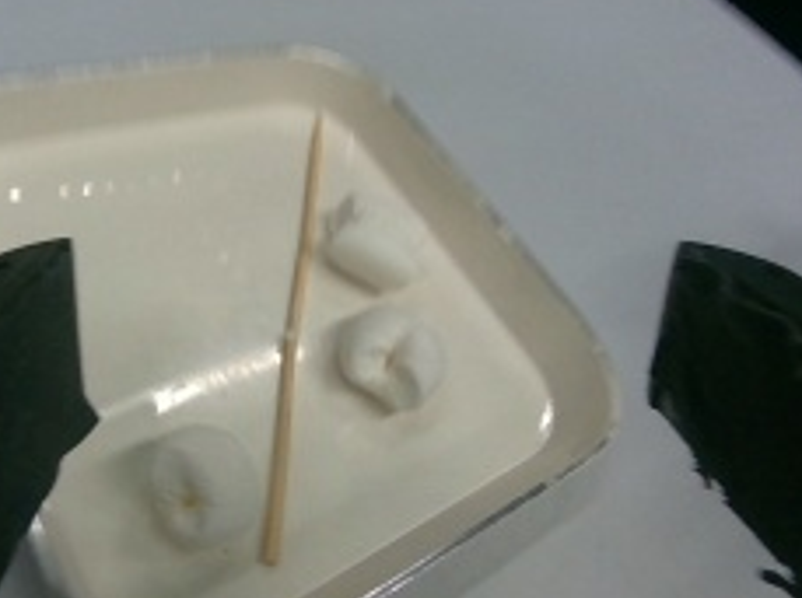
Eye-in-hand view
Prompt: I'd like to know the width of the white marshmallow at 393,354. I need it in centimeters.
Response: Around 2.8 centimetres across.

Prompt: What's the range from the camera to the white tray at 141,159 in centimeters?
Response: Somewhere near 21.6 centimetres.

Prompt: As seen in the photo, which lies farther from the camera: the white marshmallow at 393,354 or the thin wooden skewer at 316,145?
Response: I'd go with the thin wooden skewer.

